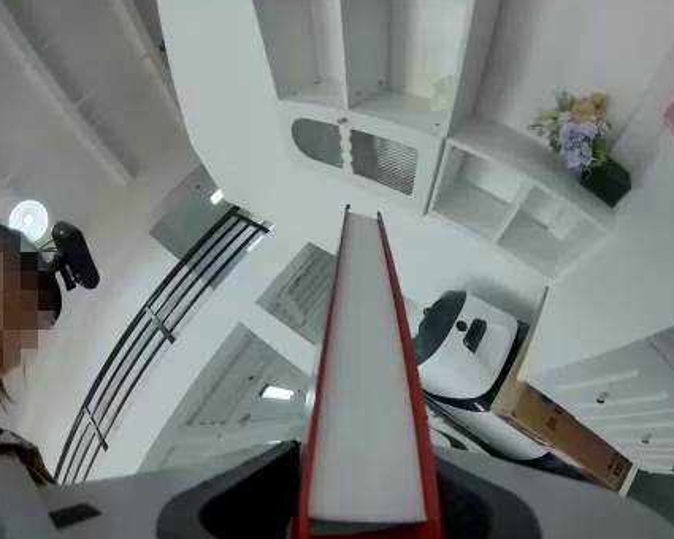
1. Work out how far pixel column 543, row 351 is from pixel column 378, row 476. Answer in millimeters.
641 mm
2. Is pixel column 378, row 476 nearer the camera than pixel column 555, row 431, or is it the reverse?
Pixel column 378, row 476
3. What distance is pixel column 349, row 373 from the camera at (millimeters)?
98 mm
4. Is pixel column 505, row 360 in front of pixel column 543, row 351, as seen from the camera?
No
